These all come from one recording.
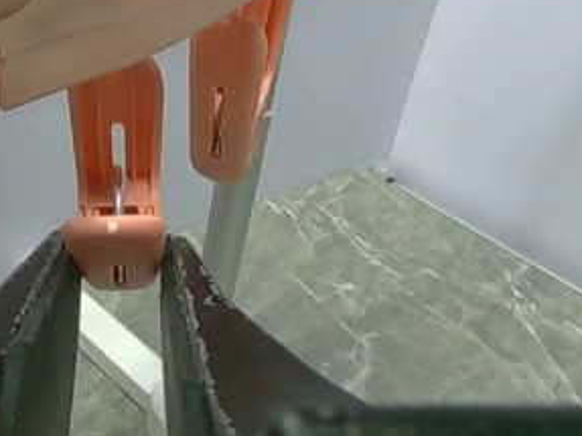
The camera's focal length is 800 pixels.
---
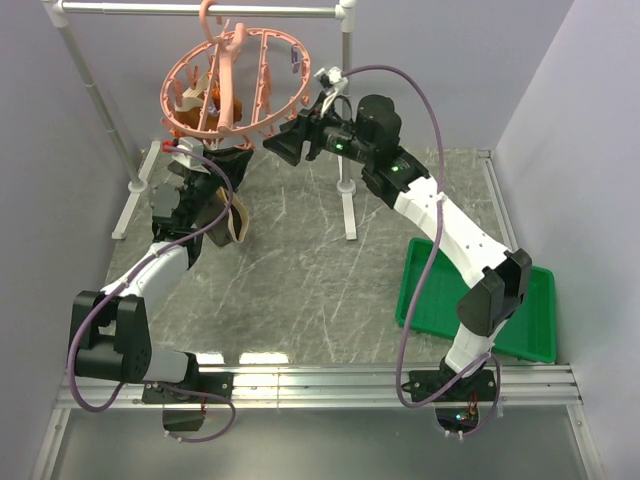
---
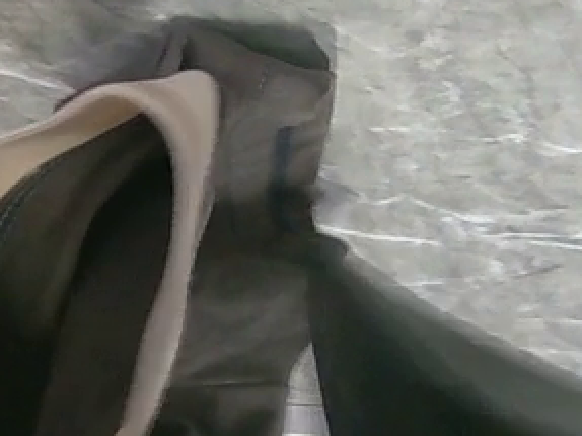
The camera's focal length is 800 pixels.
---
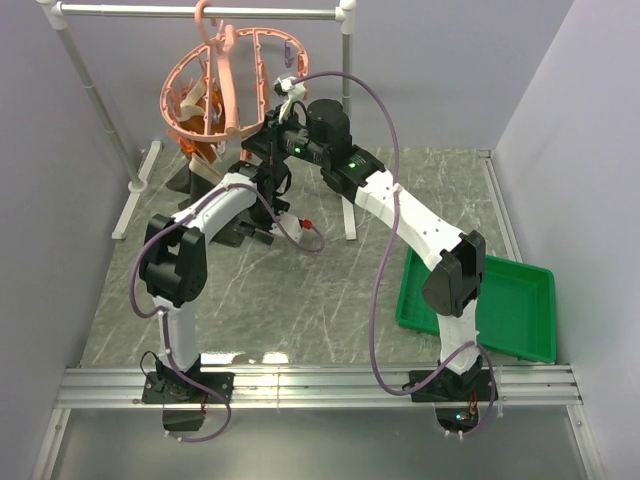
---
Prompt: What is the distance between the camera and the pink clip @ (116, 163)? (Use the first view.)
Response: It's roughly 0.140m from the lens.

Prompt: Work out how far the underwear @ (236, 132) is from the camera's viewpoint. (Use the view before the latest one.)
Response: Roughly 0.227m.

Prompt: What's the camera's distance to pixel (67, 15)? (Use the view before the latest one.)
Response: Roughly 0.212m.

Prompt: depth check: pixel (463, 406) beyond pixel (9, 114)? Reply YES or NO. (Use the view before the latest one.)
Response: NO

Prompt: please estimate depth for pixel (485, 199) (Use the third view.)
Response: 0.286m.

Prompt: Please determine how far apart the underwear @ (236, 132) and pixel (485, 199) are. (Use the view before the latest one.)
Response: My estimate is 0.101m.

